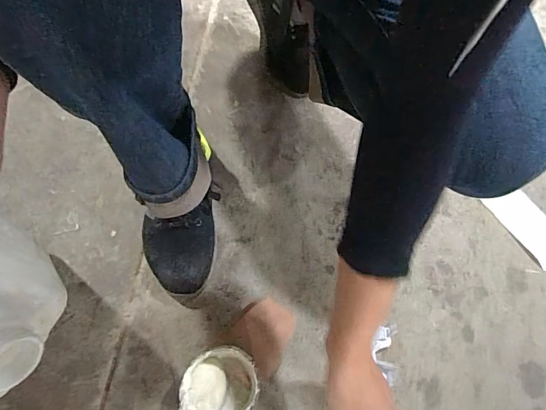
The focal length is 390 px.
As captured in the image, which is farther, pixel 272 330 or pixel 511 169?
pixel 272 330

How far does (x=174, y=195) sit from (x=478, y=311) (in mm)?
431

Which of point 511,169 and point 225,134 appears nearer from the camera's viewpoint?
point 511,169

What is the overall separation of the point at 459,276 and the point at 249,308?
0.978ft

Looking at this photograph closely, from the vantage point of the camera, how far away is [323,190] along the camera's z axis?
0.585 m

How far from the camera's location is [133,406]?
0.441m

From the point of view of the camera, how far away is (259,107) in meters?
0.635

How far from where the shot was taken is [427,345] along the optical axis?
1.631ft

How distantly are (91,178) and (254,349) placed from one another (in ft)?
1.106

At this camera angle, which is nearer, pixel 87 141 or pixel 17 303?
pixel 17 303

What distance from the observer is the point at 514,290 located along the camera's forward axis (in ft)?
1.764

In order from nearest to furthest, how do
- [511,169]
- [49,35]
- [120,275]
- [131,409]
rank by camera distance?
[49,35] < [511,169] < [131,409] < [120,275]

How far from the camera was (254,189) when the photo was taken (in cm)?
57.7

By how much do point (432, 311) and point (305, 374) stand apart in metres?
0.192

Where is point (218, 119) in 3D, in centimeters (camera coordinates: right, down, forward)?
(-8.7, -13.5, 61.8)

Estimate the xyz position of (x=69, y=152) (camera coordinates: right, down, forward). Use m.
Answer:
(-0.302, -0.077, 0.580)

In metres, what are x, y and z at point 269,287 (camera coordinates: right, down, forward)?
(-0.005, 0.109, 0.513)

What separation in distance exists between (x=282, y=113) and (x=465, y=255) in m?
0.352

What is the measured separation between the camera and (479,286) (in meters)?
0.540

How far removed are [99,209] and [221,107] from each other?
0.243m

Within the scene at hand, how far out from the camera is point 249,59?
673 mm

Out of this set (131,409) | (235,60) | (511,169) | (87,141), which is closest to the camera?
(511,169)

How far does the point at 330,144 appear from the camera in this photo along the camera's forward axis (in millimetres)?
621
